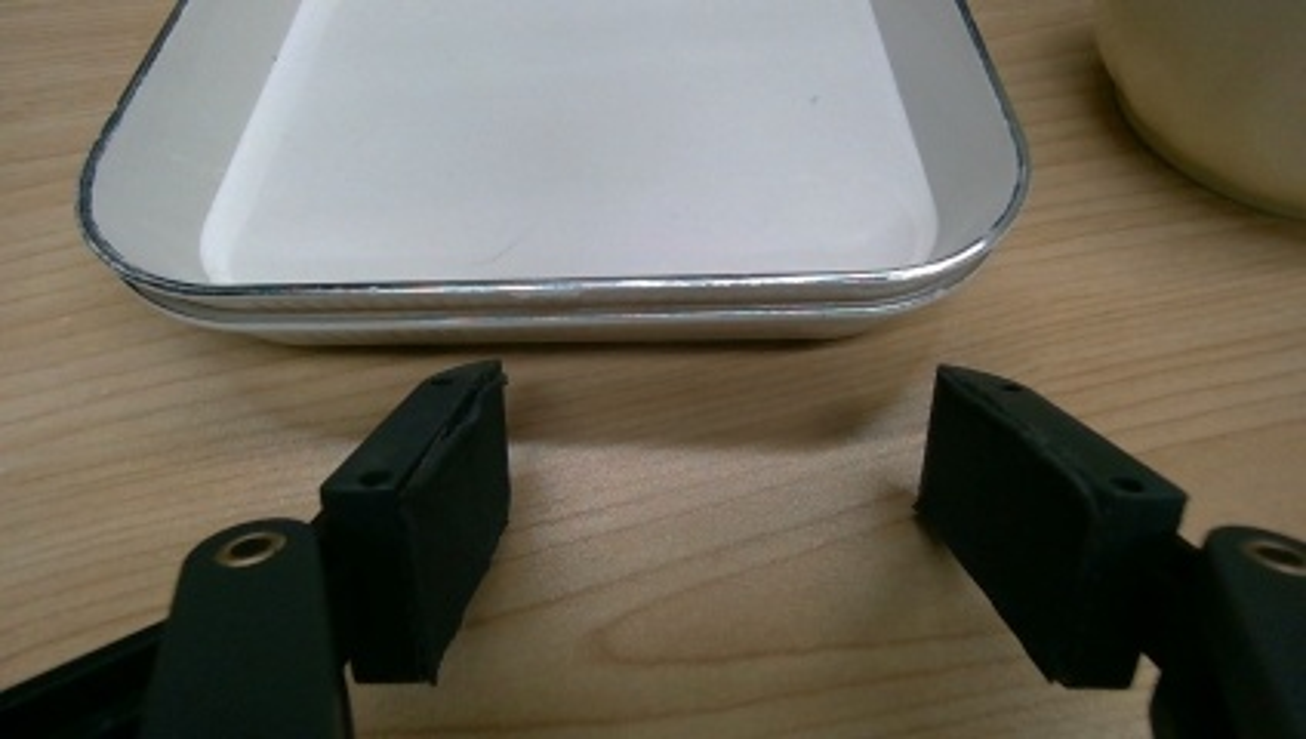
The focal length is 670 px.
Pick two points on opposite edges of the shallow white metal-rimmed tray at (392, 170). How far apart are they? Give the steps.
Physical size ≈ 15.0 cm
Opposite edges: (87, 170), (1027, 170)
Apparent size = 1027 - 87 = 940 px
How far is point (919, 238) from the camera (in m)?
0.126
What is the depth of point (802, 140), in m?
0.139
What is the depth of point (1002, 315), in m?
0.124
